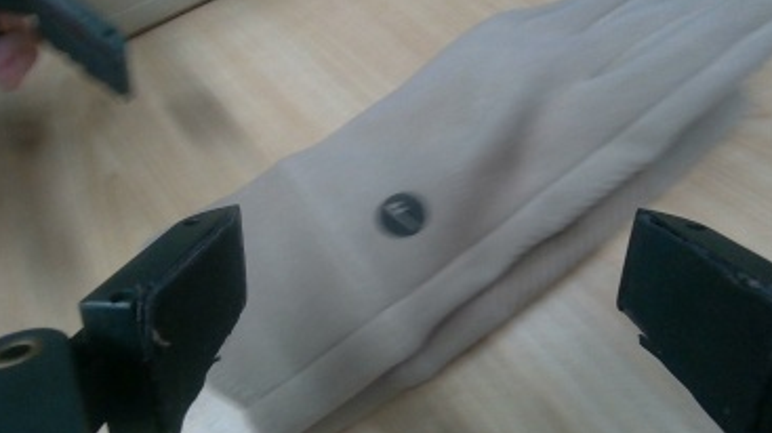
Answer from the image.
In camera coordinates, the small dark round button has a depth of six inches.
